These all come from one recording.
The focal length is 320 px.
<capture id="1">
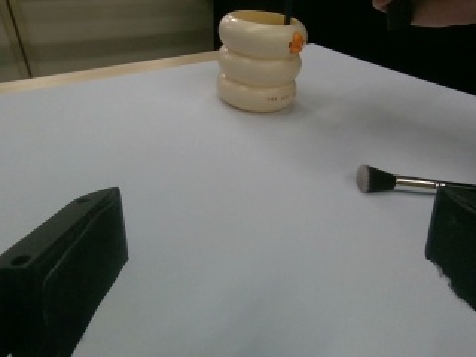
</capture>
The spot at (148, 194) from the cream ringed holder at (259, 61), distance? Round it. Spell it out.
Nineteen centimetres
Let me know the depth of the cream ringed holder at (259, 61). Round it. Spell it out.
Thirty-five centimetres
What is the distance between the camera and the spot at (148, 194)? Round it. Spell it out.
Twenty-five centimetres
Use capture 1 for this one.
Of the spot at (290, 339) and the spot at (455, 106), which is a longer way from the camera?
The spot at (455, 106)
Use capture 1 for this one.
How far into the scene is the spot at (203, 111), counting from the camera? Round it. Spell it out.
Thirty-eight centimetres
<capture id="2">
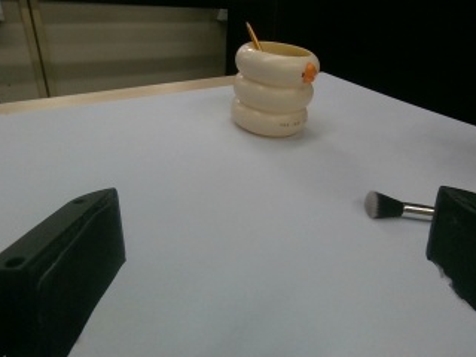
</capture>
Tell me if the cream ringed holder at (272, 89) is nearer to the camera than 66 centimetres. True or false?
True
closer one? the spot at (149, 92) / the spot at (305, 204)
The spot at (305, 204)
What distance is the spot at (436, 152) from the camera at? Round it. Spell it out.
Forty-three centimetres
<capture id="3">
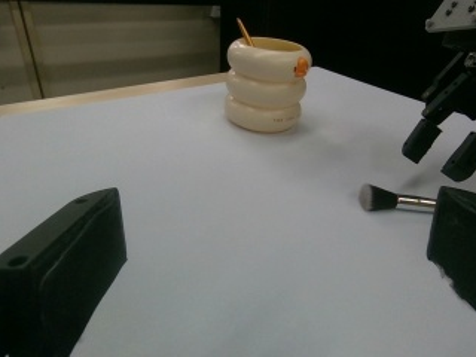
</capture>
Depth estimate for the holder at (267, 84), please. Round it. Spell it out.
Thirty-seven centimetres
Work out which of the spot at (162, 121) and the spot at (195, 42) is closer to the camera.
The spot at (162, 121)
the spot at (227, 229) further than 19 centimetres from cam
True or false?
True
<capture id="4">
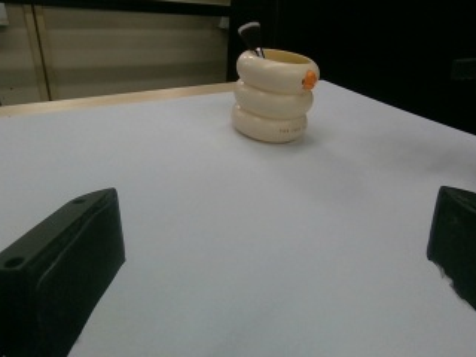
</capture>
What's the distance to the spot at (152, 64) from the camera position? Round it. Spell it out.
One hundred sixty-three centimetres
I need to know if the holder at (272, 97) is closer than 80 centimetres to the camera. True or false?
True
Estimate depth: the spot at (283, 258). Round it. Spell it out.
Twenty-four centimetres
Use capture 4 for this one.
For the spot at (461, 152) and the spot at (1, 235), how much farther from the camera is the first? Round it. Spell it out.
Twenty-five centimetres
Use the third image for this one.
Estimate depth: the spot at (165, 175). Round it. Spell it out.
Thirty centimetres
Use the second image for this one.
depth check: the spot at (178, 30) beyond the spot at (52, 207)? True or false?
True
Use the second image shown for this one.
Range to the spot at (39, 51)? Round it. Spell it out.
One hundred thirty-two centimetres
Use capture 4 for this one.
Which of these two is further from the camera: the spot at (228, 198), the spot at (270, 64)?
The spot at (270, 64)
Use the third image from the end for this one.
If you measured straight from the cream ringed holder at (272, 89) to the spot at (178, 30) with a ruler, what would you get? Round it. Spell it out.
One hundred forty-seven centimetres
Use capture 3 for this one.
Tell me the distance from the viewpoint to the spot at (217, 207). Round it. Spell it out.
Twenty-seven centimetres
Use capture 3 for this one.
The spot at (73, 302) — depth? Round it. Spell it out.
Seven centimetres
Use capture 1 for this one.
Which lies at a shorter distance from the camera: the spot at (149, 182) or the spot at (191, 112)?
The spot at (149, 182)
